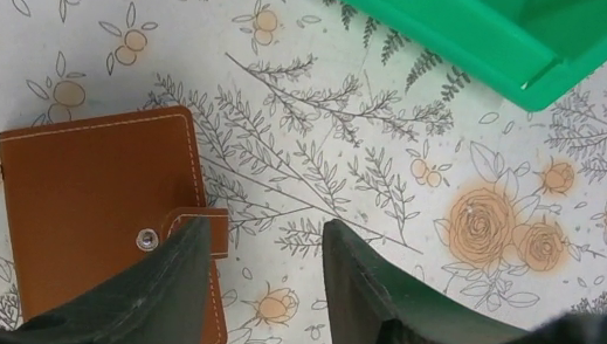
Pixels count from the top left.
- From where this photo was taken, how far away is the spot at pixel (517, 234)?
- It's 11.1 inches away.
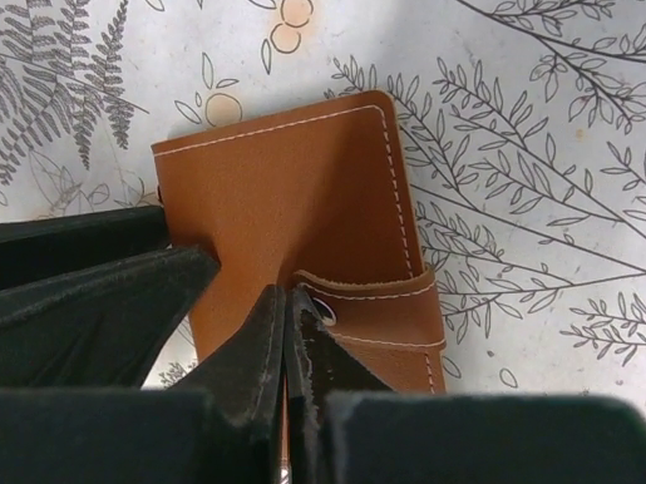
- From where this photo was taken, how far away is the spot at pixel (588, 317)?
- It's 5.5 inches away.
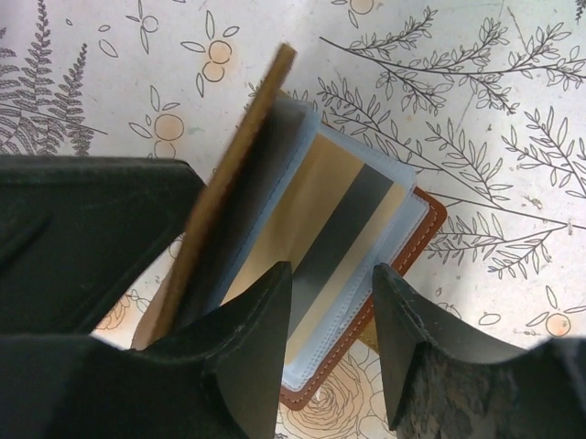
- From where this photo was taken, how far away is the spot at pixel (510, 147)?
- It's 5.5 inches away.
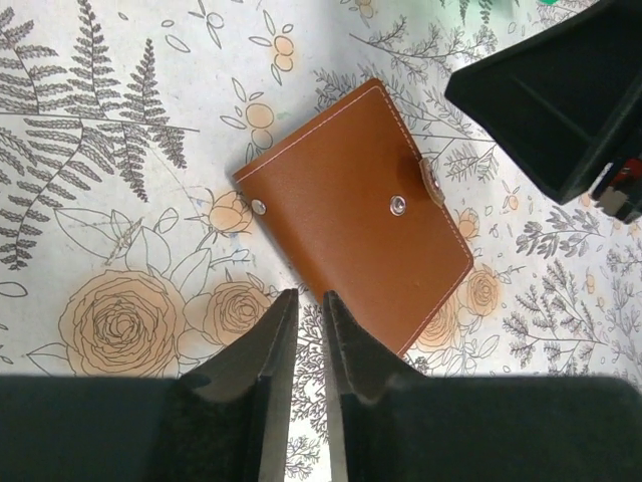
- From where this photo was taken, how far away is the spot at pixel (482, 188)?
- It's 10.1 inches away.
